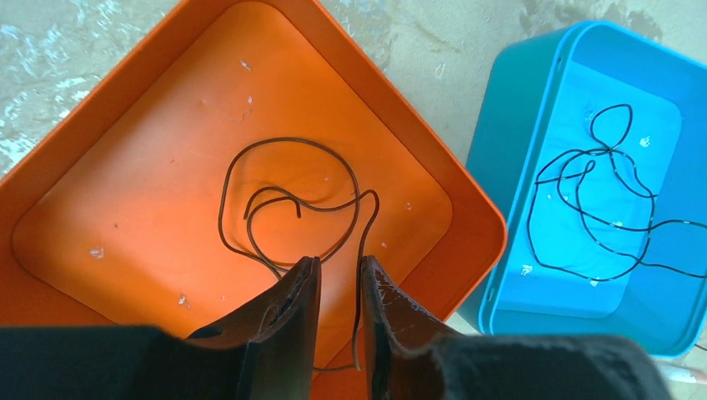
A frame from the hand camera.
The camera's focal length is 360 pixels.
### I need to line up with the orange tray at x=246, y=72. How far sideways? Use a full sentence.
I need to move sideways to line up with the orange tray, and the move is 5.1 cm left.

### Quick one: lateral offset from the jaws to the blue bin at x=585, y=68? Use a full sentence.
The lateral offset of the blue bin from the gripper fingertips is 16.6 cm right.

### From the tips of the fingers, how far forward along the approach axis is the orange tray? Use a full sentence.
To be level with the orange tray, the gripper must still advance 9.6 cm.

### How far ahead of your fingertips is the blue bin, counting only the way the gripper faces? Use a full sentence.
Depth-wise, along the approach, the blue bin lies in front of the fingers by 15.4 cm.

